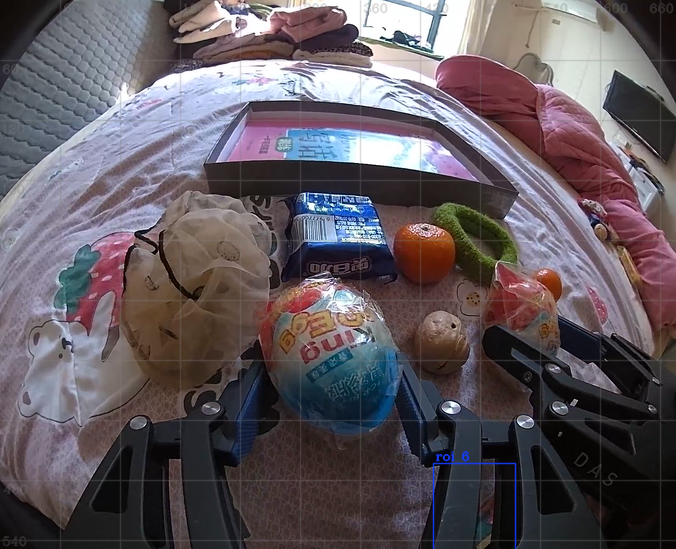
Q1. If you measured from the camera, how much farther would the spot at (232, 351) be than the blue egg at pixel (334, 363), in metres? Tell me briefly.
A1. Around 0.027 m deeper.

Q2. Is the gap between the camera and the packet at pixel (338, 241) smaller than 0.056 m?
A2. nope

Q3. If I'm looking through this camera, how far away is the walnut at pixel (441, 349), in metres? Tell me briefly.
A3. 0.117 m.

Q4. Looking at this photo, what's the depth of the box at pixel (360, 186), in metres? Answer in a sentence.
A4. I'd estimate 0.196 m.

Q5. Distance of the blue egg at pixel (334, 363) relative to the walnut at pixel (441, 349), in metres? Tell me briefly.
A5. Around 0.063 m, point to point.

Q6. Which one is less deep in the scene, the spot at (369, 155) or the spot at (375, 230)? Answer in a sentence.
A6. It's the spot at (375, 230).

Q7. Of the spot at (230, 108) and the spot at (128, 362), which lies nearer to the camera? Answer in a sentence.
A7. That would be the spot at (128, 362).

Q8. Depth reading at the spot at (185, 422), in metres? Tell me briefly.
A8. Roughly 0.065 m.

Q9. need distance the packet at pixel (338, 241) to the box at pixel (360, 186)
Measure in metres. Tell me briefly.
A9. 0.083 m or so.

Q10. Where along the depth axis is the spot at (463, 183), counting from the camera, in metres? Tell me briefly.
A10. Maybe 0.200 m.

